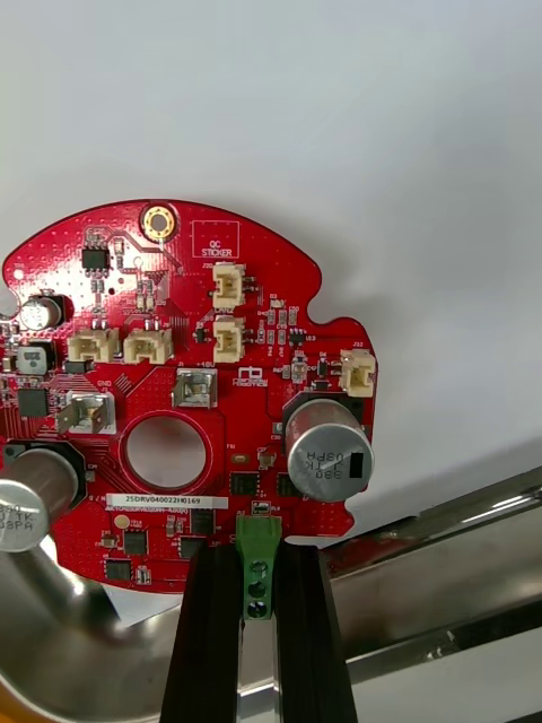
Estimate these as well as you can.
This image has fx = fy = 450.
[request] Please report the distance between the lens and the round red circuit board at (192, 384). (in meters) A rough figure will do. Leave out the unit.
[reply] 0.10
[request] I need to know which of pixel (395, 513) and pixel (260, 199) is farther from the camera.
[reply] pixel (395, 513)
[request] How far back from the lens is pixel (116, 462) (meters)? A rough figure will do. Leave out the unit.
[reply] 0.10
[request] the depth at pixel (25, 138) (meters)? A rough figure will do. Leave out the unit.
[reply] 0.10
[request] I need to know: is pixel (507, 394) over 0.2m from the camera?
[reply] No.
